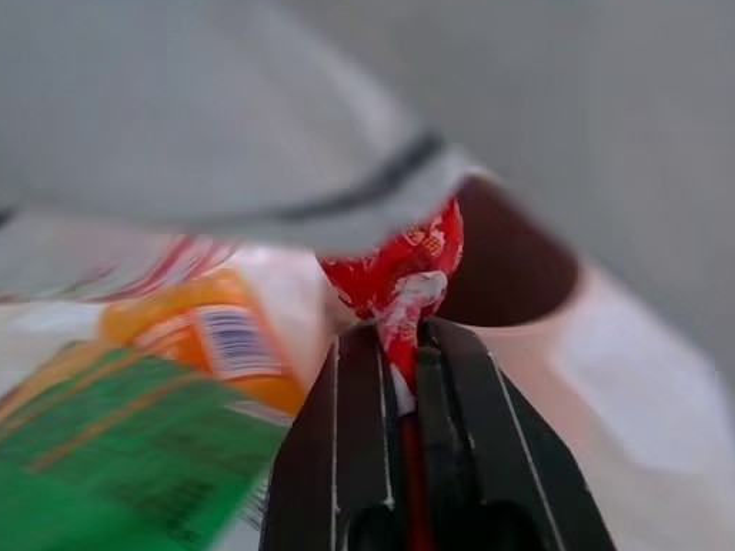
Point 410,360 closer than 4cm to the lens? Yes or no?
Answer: no
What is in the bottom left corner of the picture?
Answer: A green packet
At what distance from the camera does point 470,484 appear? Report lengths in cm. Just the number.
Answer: 6.3
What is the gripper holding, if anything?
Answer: It is pinching a red and white patterned wrapper between its black fingers.
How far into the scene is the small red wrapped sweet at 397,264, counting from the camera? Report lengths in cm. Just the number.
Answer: 9.0
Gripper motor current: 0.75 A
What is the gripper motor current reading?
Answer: 0.75 A
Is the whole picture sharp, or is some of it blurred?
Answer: Much of the picture is blurred, especially the large pale shape at the top and the background.
